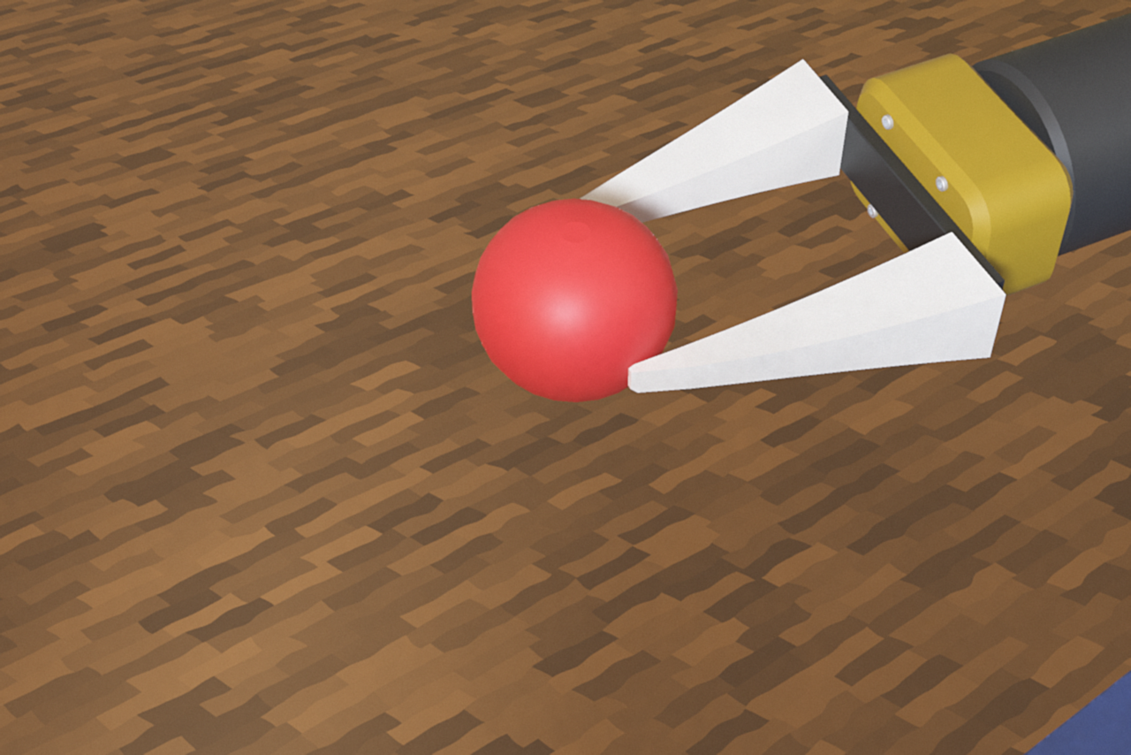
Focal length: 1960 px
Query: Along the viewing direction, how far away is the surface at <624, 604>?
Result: 6.1 feet
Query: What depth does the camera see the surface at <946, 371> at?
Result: 7.4 feet
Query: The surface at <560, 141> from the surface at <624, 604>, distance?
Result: 3.9 feet
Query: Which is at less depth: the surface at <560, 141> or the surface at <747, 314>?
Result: The surface at <747, 314>
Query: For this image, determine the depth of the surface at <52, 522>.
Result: 6.6 feet
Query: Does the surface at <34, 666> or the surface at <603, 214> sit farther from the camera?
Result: The surface at <34, 666>
